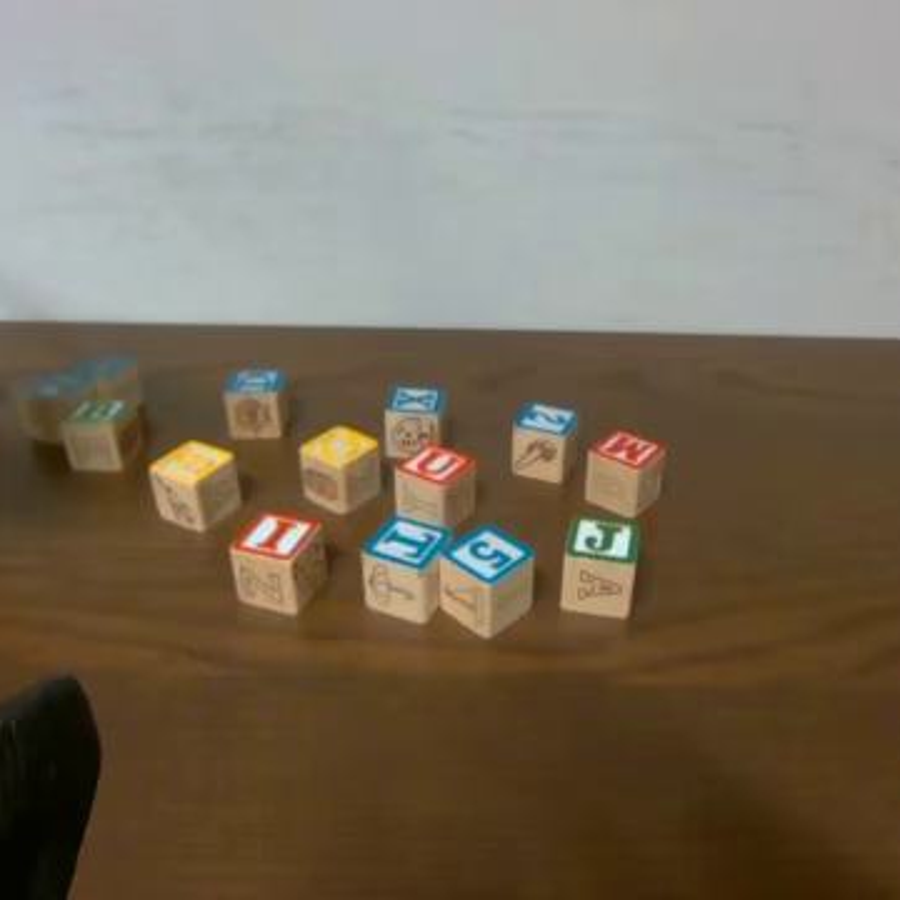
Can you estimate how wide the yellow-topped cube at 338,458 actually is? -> roughly 39 mm
